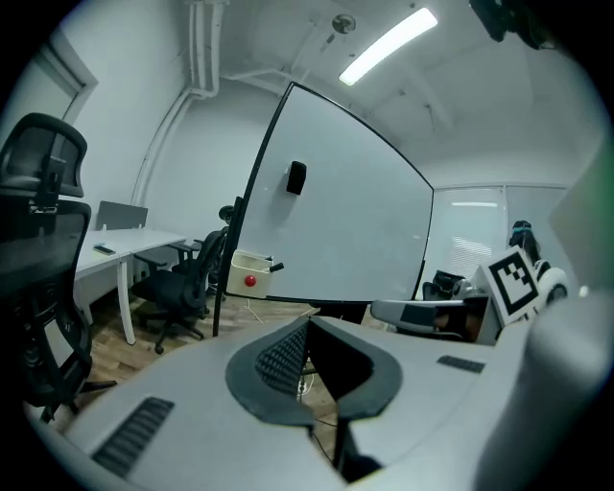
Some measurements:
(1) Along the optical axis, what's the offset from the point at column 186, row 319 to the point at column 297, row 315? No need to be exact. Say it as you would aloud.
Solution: eighty-three centimetres
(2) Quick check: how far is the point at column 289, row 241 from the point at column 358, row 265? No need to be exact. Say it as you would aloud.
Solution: thirty-five centimetres
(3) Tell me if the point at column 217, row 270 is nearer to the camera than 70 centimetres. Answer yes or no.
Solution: no
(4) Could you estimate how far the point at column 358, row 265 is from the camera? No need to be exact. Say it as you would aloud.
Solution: sixty-five centimetres
